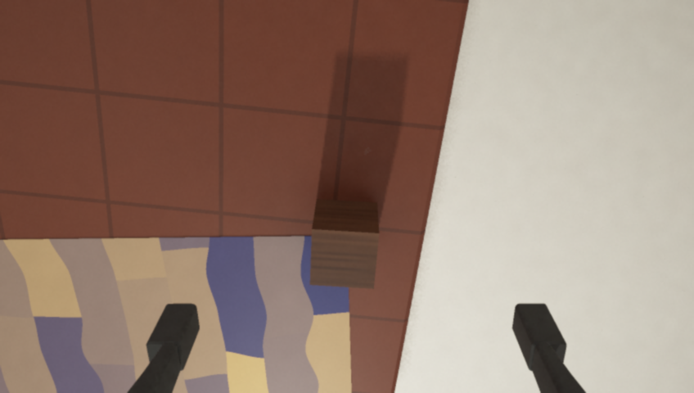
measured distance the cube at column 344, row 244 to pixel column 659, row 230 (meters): 0.928
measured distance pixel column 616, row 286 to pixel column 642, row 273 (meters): 0.049
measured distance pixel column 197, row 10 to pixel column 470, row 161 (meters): 0.765
